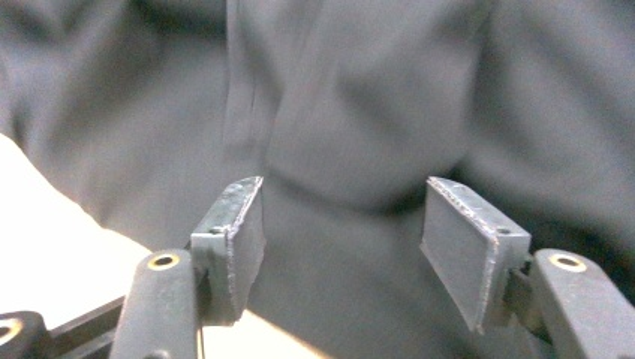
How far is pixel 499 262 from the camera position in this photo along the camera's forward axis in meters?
0.07

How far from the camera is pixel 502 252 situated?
67 millimetres

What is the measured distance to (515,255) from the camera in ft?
0.22
